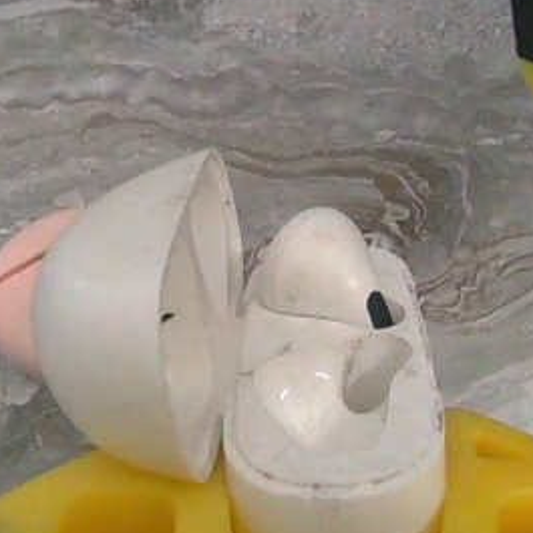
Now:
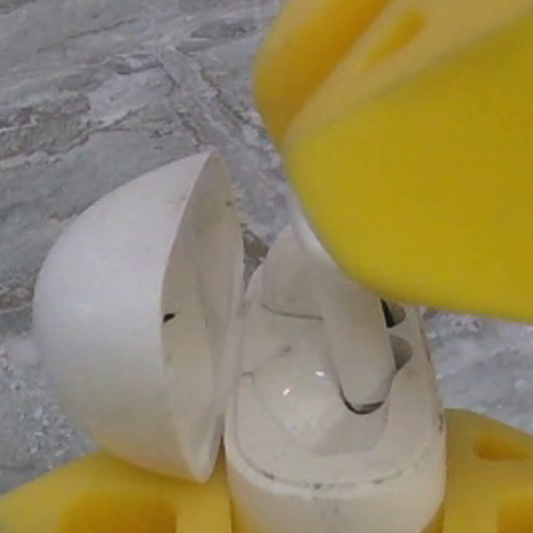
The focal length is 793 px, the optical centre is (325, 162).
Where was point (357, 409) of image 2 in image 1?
moved
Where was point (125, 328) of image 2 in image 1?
moved
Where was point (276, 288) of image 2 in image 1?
moved
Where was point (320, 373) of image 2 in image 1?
moved
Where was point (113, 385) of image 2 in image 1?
moved
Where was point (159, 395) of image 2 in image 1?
moved
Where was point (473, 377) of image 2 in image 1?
out of view
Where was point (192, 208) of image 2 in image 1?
moved
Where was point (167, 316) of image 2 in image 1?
moved
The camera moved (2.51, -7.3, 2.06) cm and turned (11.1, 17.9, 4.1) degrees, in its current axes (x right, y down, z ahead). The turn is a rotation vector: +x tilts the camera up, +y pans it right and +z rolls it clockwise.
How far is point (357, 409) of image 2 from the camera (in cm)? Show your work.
Match in image 1: it moved, so can't triangulate
Estimated depth ≈ 7.1 cm
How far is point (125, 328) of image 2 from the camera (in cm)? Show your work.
Match in image 1: it moved, so can't triangulate
Estimated depth ≈ 6.7 cm
